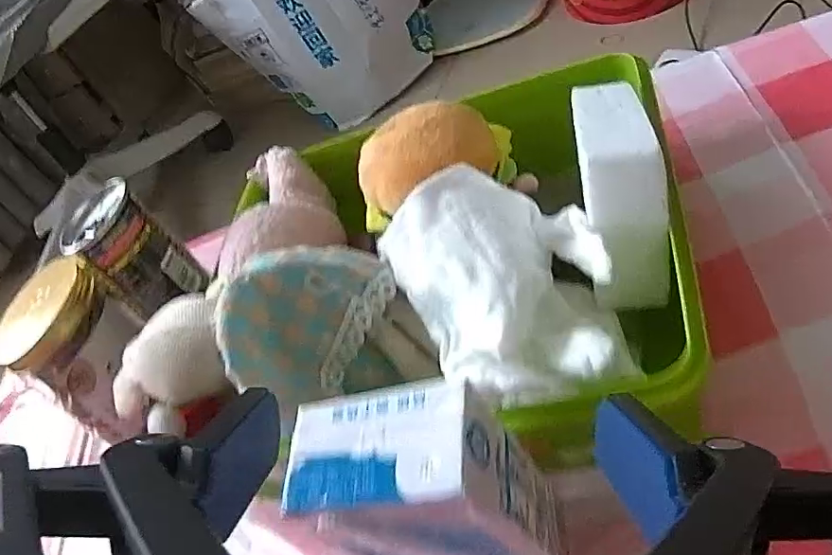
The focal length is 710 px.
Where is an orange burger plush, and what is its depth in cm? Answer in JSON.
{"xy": [430, 146], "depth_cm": 32.9}
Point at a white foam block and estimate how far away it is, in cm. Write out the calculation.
Pixel: (619, 189)
Edges: (583, 201), (669, 188)
Span in the image = sqrt((669 - 583)^2 + (201 - 188)^2) = 87 px
True span ≈ 3.3 cm
Distance = focal length * true span / span in the image = 710 * 3.3 / 87 = 26.9 cm
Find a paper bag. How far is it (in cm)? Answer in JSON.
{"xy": [327, 9], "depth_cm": 107.8}
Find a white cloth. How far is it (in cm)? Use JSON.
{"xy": [486, 274], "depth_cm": 26.5}
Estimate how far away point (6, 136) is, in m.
1.475
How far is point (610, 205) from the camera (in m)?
0.258
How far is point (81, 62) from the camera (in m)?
1.578
